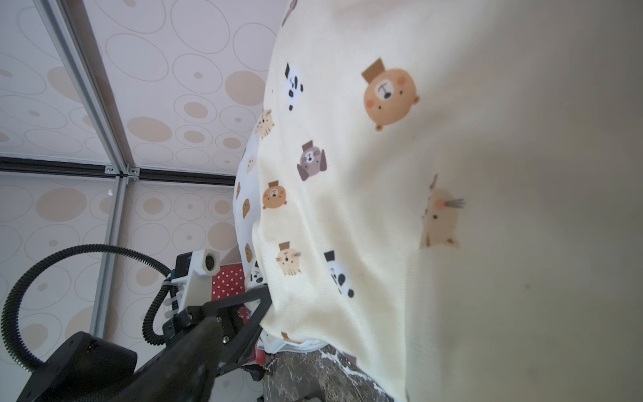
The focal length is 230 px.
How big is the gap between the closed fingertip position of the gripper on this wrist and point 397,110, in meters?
0.105

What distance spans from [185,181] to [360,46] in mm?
894

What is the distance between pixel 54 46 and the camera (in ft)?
1.384

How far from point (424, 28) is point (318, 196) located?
0.392ft

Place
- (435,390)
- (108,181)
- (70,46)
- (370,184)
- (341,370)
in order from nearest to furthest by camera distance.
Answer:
(435,390)
(370,184)
(341,370)
(70,46)
(108,181)

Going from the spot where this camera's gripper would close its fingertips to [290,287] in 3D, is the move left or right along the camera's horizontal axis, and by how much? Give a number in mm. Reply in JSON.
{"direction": "left", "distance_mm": 28}

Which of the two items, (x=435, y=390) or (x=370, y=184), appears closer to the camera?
(x=435, y=390)

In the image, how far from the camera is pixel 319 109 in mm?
172

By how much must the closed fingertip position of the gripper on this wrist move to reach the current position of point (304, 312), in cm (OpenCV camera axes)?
(-1.4, 4.7, 11.5)

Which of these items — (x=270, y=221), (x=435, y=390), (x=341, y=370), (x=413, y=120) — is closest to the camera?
(x=435, y=390)

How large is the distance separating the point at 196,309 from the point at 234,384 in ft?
2.094

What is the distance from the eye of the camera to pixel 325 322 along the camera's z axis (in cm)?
18.8

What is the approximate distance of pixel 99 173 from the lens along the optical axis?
70.5 centimetres

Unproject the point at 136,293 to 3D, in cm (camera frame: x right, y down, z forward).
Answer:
(-54.5, 25.9, 67.1)

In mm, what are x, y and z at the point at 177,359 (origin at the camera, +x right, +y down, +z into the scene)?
(-44, 46, 70)

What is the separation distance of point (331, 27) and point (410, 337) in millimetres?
173

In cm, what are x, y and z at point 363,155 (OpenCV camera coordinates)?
(2.8, -2.6, 14.0)

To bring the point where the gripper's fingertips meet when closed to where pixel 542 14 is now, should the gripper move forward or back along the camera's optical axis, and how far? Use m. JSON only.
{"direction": "back", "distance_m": 0.019}

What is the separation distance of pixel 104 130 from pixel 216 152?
11.55 inches

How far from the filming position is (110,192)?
2.395ft

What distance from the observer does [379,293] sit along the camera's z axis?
5.64 inches

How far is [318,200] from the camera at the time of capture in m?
0.187

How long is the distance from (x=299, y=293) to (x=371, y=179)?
0.131 metres

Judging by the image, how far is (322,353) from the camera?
405mm

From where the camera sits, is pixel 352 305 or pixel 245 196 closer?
pixel 352 305

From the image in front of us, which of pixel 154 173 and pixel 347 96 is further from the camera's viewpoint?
pixel 154 173

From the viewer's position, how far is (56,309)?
0.587m
